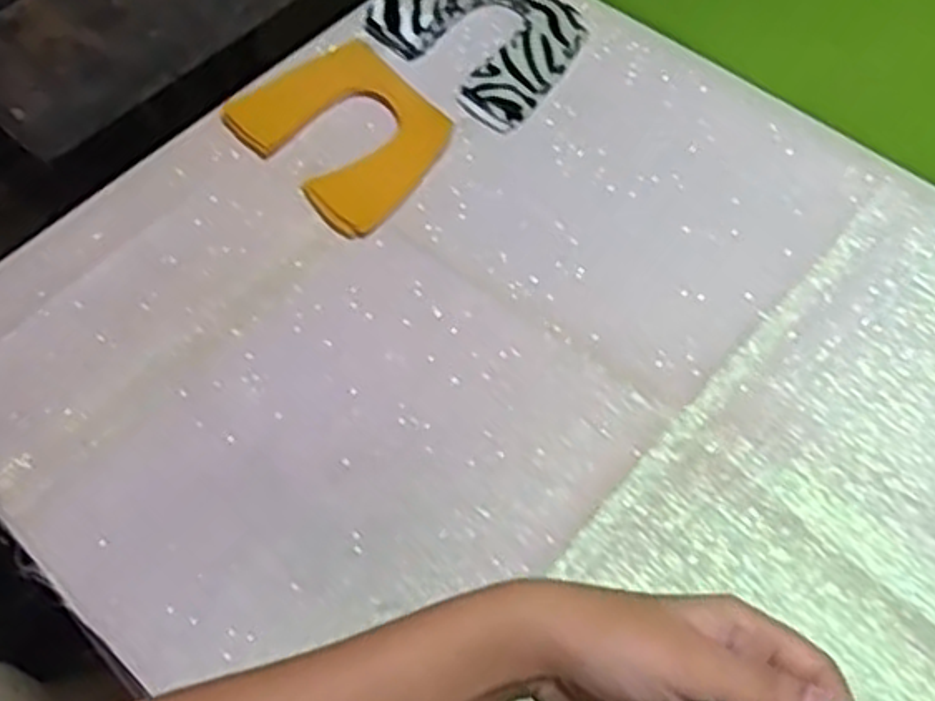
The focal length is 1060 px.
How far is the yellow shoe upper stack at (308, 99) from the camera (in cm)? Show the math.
Opposite edges: (267, 78), (402, 205)
Real size ≈ 14.1 cm
Apparent size = √((402 − 267)² + (205 − 78)²) = 185 px
Distance = focal length × real size ÷ apparent size = 1060 × 14.1 ÷ 185 = 80.8 cm
